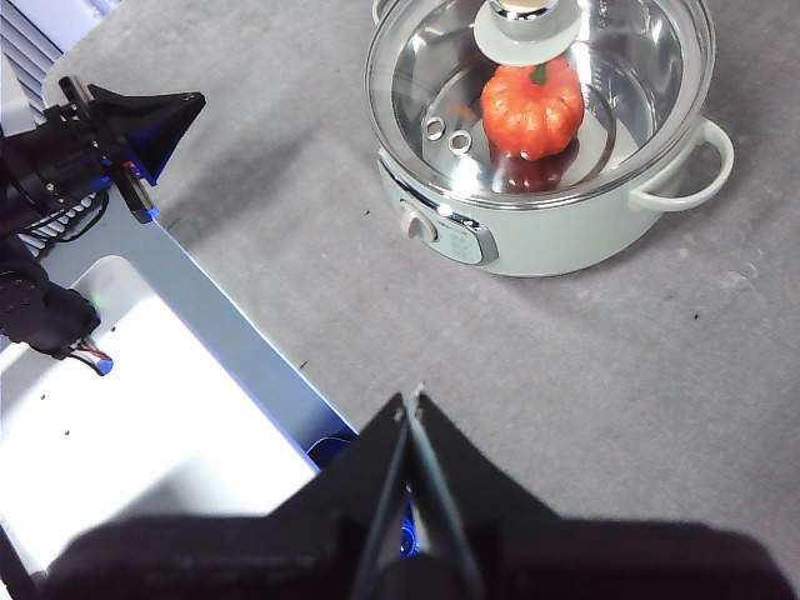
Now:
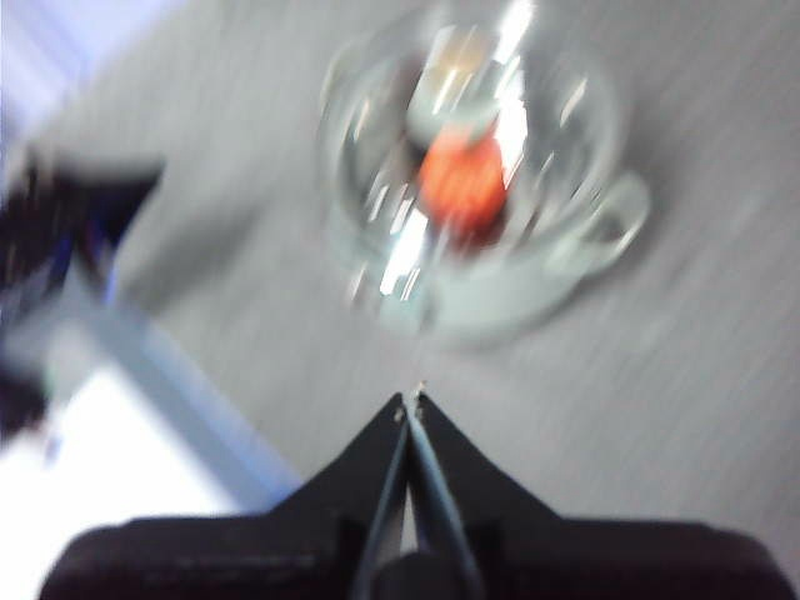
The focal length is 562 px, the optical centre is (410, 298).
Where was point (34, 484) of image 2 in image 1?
[84, 407]
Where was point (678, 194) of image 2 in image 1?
[773, 126]
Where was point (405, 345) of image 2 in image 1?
[457, 285]
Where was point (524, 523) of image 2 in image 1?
on the gripper
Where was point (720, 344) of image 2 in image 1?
out of view
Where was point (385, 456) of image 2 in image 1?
on the gripper
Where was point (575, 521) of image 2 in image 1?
on the gripper
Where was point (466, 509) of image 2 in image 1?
on the gripper
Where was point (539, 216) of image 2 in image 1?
[612, 147]
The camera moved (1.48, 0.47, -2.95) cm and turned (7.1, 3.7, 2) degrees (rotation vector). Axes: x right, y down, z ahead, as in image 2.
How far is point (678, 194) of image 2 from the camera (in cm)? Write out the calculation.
Match in image 1: (773, 126)
Lens distortion: small
Corrected for the turn = (773, 126) rotated by (-7.1, -3.7, -2) degrees = (709, 194)
Shift in x = 709 − 678 = 31 px
Pixels from centre = 709 − 410 = 299 px
Depth = (focal length × move right − pixels from centre × move ahead) ÷ shift = (562 × 1.48 − 299 × (-2.95)) ÷ 31 = (831.76 − (-882.05)) ÷ 31 = 1713.81 ÷ 31 = 55.3 cm
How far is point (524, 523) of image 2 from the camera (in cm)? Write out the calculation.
Match in image 1: it moves with the camera, so can't triangulate
Estimated depth ≈ 6.0 cm
